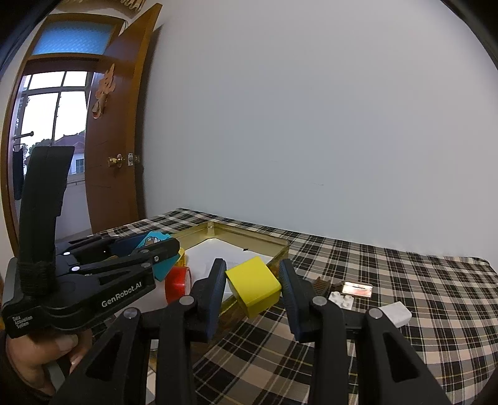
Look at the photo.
i need the depth for the wooden door
In centimetres, please. Round it. Leave out the unit.

68

i need the depth for the red tape roll
In centimetres, please. Round it. Leave out the unit.

20

Let me know whether the yellow block seen at (x=254, y=288) exceeds 4 cm in width.

nope

